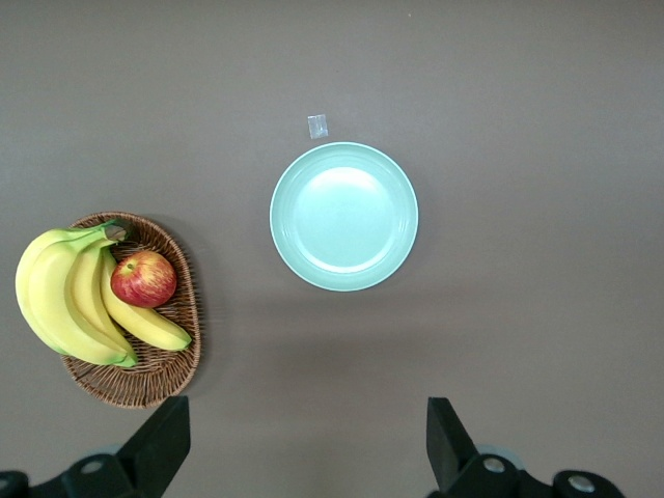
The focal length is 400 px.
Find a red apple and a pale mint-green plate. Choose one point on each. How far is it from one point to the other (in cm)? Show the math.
Red apple: pixel (143, 279), depth ≈ 51.5 cm
Pale mint-green plate: pixel (344, 202), depth ≈ 55.2 cm
Difference across the image ≈ 27.9 cm
Depth difference = 55.2 - 51.5 = 3.7 cm
Total distance = √(difference across the image² + depth difference²) = √(27.9² + 3.7²) = 28.1 cm
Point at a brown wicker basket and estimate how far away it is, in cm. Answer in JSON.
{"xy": [160, 376], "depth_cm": 57.6}
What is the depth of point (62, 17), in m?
0.537
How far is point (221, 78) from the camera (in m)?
0.540
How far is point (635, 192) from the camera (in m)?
0.542
